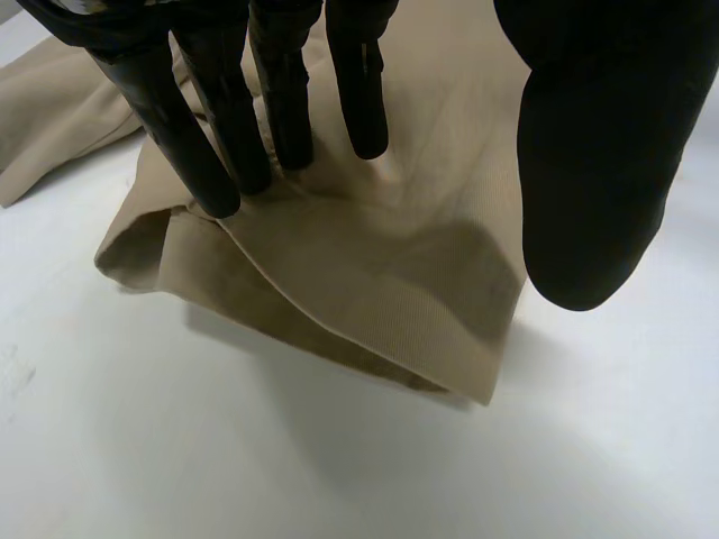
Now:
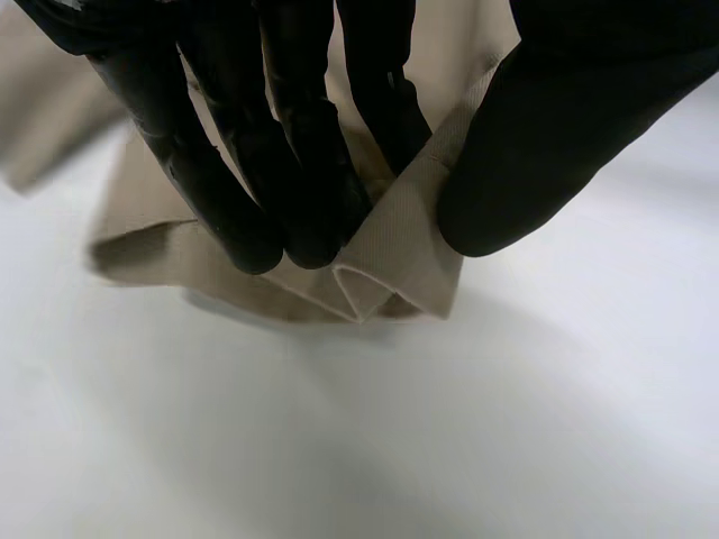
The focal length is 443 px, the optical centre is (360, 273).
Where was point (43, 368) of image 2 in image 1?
[58, 380]
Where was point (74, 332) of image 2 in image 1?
[101, 346]
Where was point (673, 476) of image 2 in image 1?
out of view
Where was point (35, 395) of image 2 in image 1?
[41, 409]
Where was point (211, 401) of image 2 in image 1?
[229, 461]
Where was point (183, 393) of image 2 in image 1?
[199, 444]
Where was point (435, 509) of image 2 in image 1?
out of view
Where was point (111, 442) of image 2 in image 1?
[105, 486]
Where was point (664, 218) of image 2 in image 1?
out of view
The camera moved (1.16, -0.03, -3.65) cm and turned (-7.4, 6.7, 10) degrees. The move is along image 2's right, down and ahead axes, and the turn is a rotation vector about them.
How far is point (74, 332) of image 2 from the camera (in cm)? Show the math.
Match in image 1: (101, 346)
Lens distortion: small
Corrected for the turn = (101, 346) rotated by (7.4, -6.7, -10) degrees = (46, 343)
Parallax in x = 46 - 74 = -28 px
Pixels from centre = 46 - 360 = -314 px
Depth = (focal length × move right - pixels from centre × move ahead) / parallax = (443 × 1.16 - (-314) × (-3.65)) / (-28) = (513.88 - 1146.1) / (-28) = -632.22 / (-28) = 22.6 cm
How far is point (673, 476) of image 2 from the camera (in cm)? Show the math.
Match in image 1: out of view, so can't triangulate
Depth by eye ≈ 19.2 cm
